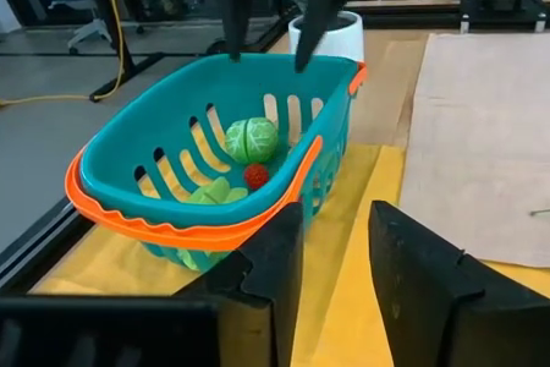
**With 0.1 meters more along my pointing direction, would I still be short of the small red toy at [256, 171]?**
Yes.

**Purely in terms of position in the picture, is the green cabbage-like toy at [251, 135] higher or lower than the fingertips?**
Higher.

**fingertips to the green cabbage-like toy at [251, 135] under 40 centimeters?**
Yes.

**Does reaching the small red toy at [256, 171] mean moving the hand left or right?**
Left.

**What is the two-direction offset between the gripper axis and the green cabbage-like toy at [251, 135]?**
0.059 meters left / 0.059 meters down.

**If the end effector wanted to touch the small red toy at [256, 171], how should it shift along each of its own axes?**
0.052 meters left / 0.083 meters down / 0.230 meters forward.

